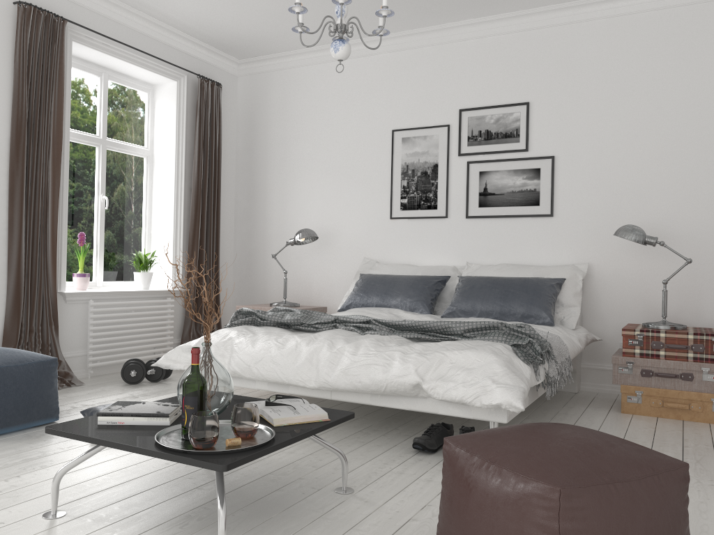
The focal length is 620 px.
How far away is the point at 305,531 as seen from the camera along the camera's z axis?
6.88ft

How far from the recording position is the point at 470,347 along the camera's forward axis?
3035 millimetres

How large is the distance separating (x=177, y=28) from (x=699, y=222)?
4595 mm

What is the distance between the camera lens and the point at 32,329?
439cm

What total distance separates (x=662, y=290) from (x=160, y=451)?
3.93m

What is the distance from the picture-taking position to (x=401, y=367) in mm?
2975

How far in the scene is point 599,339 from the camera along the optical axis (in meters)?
4.57

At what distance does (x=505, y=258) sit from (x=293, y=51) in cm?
290

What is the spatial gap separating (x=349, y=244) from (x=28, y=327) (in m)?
2.75

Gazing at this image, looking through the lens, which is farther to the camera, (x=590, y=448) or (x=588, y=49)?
(x=588, y=49)

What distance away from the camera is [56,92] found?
452 cm

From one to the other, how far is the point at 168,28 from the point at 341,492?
457cm

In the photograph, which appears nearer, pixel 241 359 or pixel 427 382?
pixel 427 382

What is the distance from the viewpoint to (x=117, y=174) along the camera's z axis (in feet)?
18.2

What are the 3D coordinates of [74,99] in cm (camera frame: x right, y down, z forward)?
(-236, -140, 516)

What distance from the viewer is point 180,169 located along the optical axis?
577cm

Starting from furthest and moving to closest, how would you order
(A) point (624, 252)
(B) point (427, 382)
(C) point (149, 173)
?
(C) point (149, 173) → (A) point (624, 252) → (B) point (427, 382)

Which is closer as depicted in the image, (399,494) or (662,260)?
(399,494)

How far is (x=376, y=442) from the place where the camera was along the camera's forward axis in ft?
10.5

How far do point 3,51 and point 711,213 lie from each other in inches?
201

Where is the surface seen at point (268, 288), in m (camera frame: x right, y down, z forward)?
(-0.90, 0.21, 6.24)

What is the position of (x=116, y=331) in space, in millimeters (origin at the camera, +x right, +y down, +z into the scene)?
(-1949, 522, 5003)

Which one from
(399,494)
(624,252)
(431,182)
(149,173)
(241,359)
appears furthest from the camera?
(149,173)
